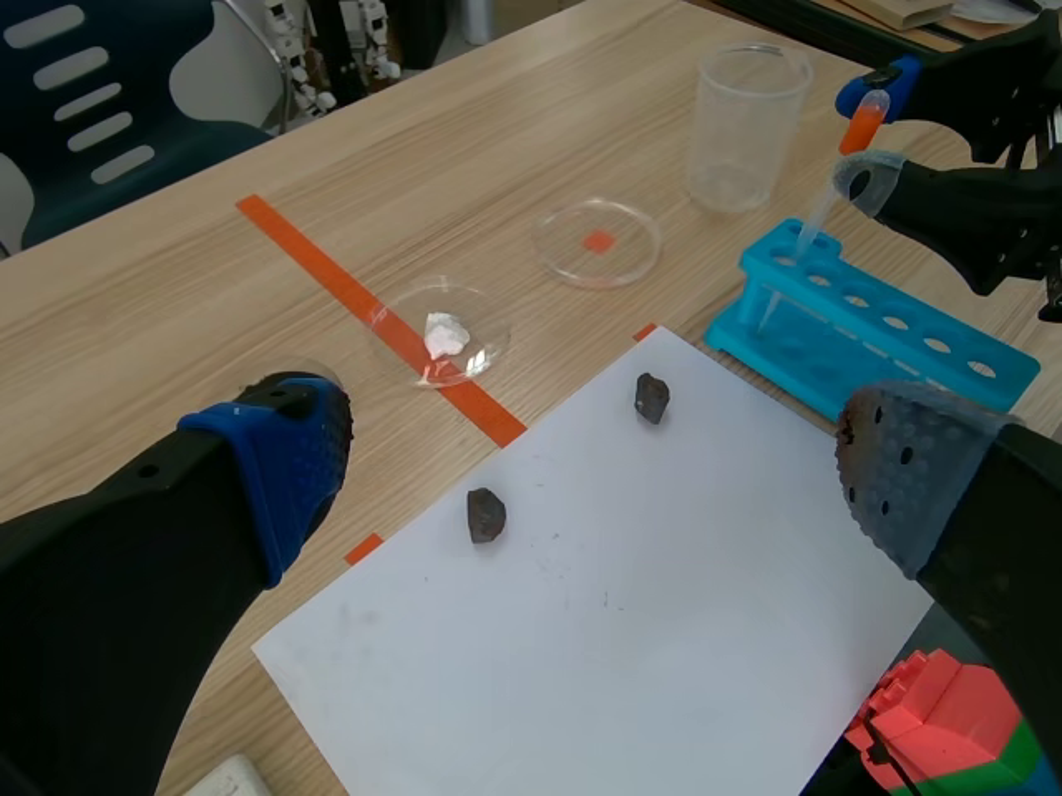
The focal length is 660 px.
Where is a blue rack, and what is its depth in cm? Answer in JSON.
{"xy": [838, 315], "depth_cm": 33.1}
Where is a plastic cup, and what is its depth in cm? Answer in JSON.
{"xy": [747, 156], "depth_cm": 45.4}
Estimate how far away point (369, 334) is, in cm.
42.5
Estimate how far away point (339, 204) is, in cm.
51.1
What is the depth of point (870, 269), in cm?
45.5
